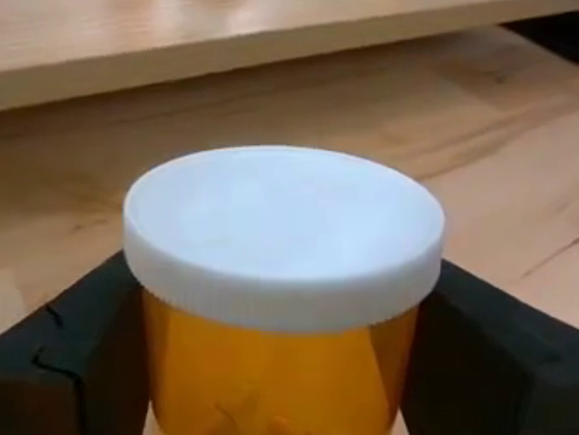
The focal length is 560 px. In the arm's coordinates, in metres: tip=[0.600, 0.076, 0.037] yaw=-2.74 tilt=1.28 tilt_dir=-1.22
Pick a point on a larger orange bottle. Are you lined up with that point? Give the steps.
Larger orange bottle: pixel (283, 236)
Spot straight below the gripper: (261, 262)
Gap right in the picture: about -0.004 m
Gap up in the picture: about -0.023 m (as if seen from straight overhead; perspective puts the point's pixel above the landing spot)
Picture right, in the arm's axes = (cos(yaw), sin(yaw)) = (cos(-2.74), sin(-2.74)) = (-0.920, -0.391)
Picture up, in the arm's axes = (-sin(yaw), cos(yaw)) = (0.391, -0.920)
Move = gap right * picture right + gap up * picture up = -0.004 * (-0.920, -0.391) + (-0.023) * (0.391, -0.920) = (-0.005, 0.023) m
Target = tip + move = (0.600, 0.076) + (-0.005, 0.023) = (0.595, 0.099) m
Distance to move = sqrt((-0.005)^2 + 0.023^2) = 0.024 m
Lined up (within 0.02 m)? 0.024 >= 0.02, so no
